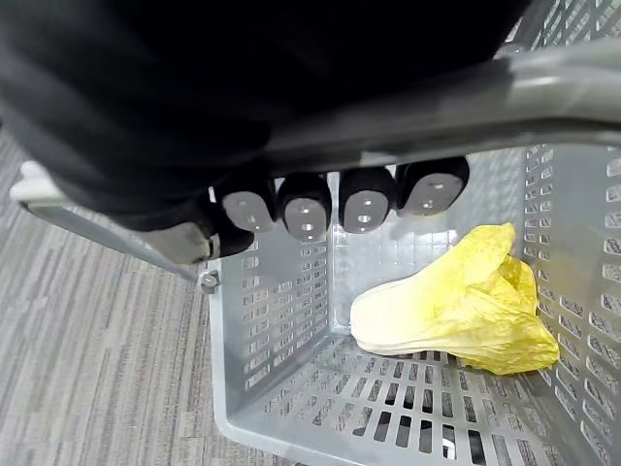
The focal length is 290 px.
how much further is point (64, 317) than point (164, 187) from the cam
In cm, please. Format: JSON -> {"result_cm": 86.0}
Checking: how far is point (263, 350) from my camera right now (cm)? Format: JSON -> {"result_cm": 25.3}
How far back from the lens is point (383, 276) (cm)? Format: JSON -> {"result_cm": 35.4}
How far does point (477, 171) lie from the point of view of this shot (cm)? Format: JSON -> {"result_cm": 30.4}
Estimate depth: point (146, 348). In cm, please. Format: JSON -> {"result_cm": 76.5}
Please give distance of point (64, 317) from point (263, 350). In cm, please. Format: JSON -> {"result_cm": 99.2}
